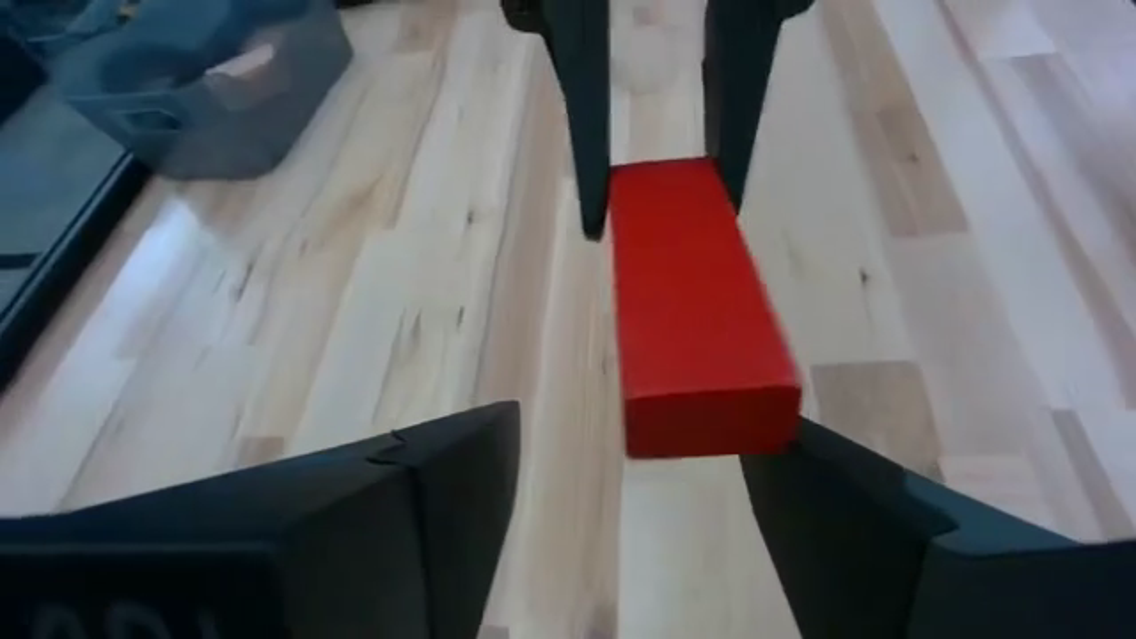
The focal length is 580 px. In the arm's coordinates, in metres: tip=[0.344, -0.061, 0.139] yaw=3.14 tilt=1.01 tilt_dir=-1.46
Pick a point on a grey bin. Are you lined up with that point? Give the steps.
Grey bin: pixel (203, 86)
Going straight down, the gripper lands at: (626, 426)
Gap right in the image ~ -0.281 m
Gap up in the image ~ 0.317 m
Image right, in the arm's axes = (cos(yaw), sin(yaw)) = (cos(3.14), sin(3.14)) = (-1.000, 0.002)
Image up, in the arm's axes = (-sin(yaw), cos(yaw)) = (-0.002, -1.000)
Move = gap right * image right + gap up * image up = -0.281 * (-1.000, 0.002) + 0.317 * (-0.002, -1.000) = (0.280, -0.318) m
New position = tip + move = (0.344, -0.061) + (0.280, -0.318) = (0.624, -0.379) m
Distance to move = sqrt(0.280**2 + (-0.318)**2) = 0.424 m
Lined up (within 0.02 m)? 0.424 >= 0.02, so no
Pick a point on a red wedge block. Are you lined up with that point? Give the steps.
Red wedge block: pixel (707, 370)
Going straight down, the gripper lands at: (626, 426)
Gap right in the image ~ 0.014 m
Gap up in the image ~ -0.008 m, after correcting for the viewing angle (in raw pixels, the point is above the landing spot)
Image right, in the arm's axes = (cos(yaw), sin(yaw)) = (cos(3.14), sin(3.14)) = (-1.000, 0.002)
Image up, in the arm's axes = (-sin(yaw), cos(yaw)) = (-0.002, -1.000)
Move = gap right * image right + gap up * image up = 0.014 * (-1.000, 0.002) + (-0.008) * (-0.002, -1.000) = (-0.014, 0.008) m
New position = tip + move = (0.344, -0.061) + (-0.014, 0.008) = (0.330, -0.053) m
Distance to move = sqrt((-0.014)**2 + 0.008**2) = 0.016 m
Lined up (within 0.02 m)? 0.016 < 0.02, so yes
